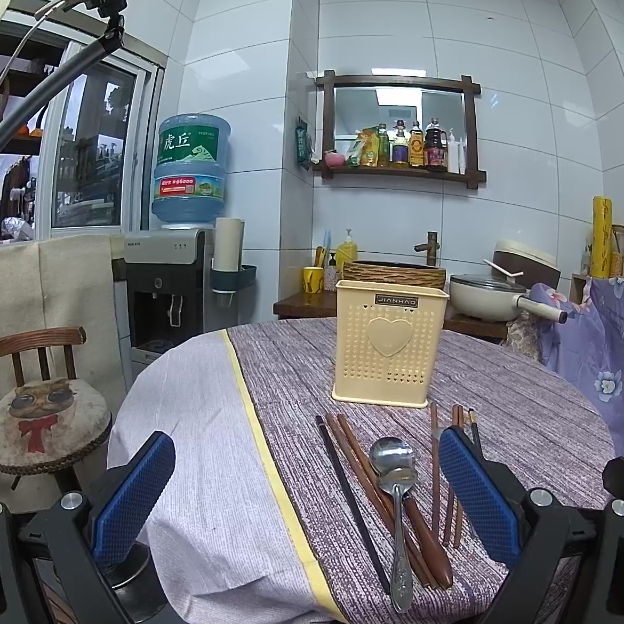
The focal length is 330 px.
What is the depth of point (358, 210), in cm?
138.0
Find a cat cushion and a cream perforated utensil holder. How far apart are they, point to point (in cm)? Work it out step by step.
Cat cushion: at (44, 422), depth ~ 46.2 cm
Cream perforated utensil holder: at (388, 348), depth ~ 40.1 cm
Gap in the image plane ~ 62.2 cm
Depth gap = 46.2 - 40.1 = 6.1 cm
Distance = sqrt(gap in the image plane**2 + depth gap**2) = sqrt(62.2**2 + 6.1**2) = 62.5 cm
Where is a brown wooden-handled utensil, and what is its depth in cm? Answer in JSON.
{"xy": [428, 540], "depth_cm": 19.7}
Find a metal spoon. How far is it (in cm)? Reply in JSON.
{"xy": [393, 486], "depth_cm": 25.1}
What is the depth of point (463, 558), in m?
0.18
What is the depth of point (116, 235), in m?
0.95
